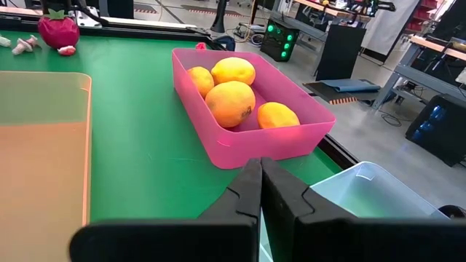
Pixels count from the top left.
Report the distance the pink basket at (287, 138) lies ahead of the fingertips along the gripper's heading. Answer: 18.9cm.
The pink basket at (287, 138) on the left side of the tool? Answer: No.
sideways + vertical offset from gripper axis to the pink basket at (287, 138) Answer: 6.2cm right and 6.3cm down.
